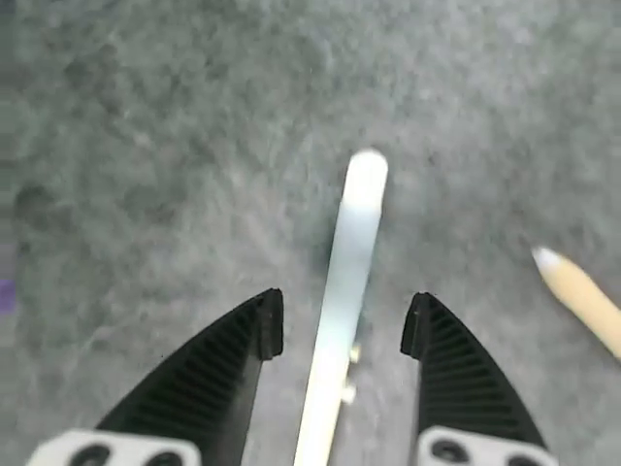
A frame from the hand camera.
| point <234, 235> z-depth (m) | 0.134 |
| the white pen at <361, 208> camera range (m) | 0.131 |
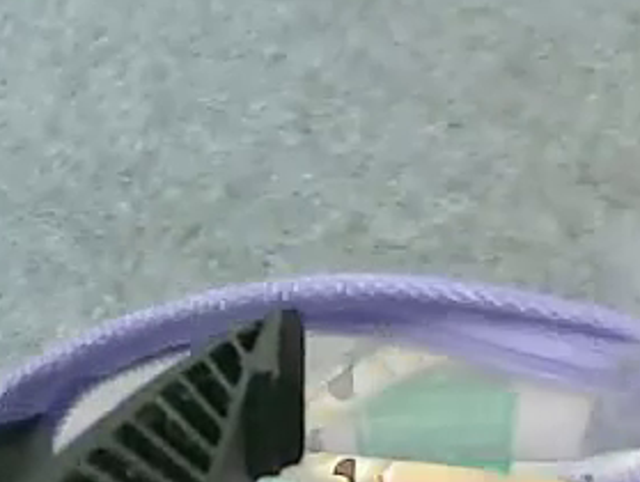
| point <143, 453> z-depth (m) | 0.104 |
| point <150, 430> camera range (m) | 0.107 |
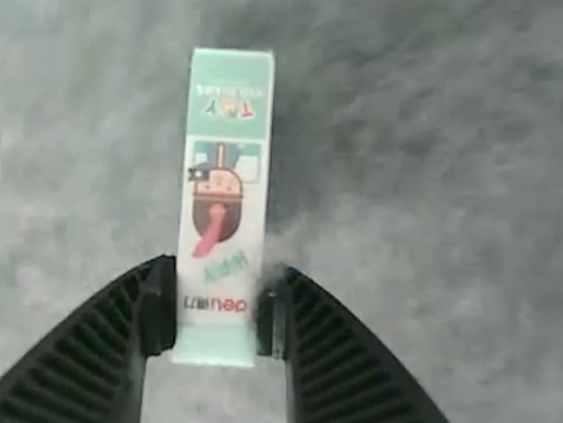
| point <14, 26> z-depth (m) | 0.131 |
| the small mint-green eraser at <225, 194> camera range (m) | 0.115 |
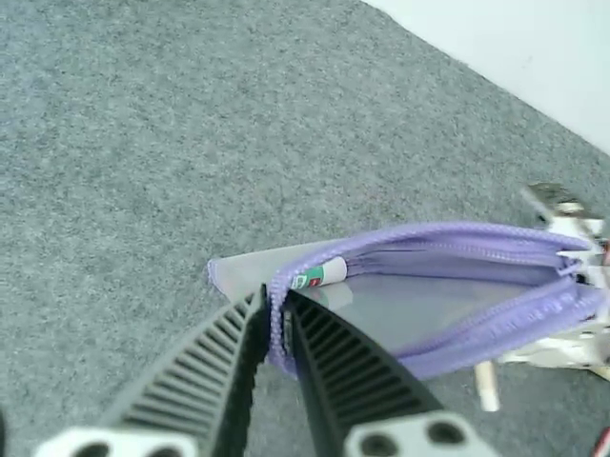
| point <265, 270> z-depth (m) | 0.312 |
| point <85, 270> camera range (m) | 0.286 |
